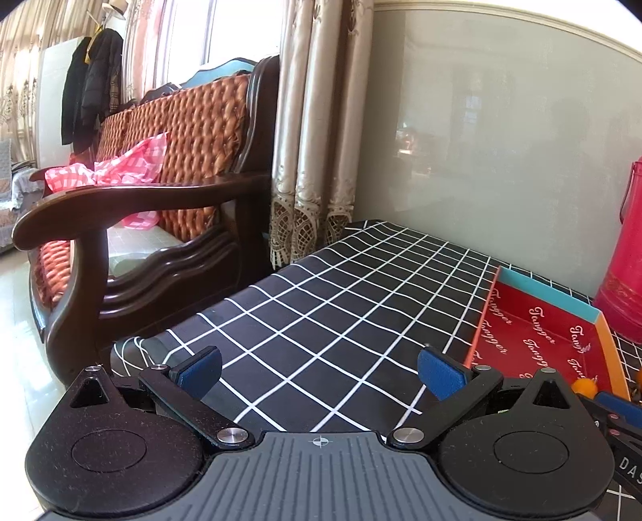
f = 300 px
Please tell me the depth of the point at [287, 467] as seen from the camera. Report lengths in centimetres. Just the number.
5.1
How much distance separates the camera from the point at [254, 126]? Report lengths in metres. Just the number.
0.638
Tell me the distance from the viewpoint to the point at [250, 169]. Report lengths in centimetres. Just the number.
67.3
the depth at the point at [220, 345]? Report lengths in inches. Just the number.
9.9
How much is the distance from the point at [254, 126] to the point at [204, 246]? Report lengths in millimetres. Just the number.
309
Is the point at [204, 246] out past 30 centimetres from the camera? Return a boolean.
True
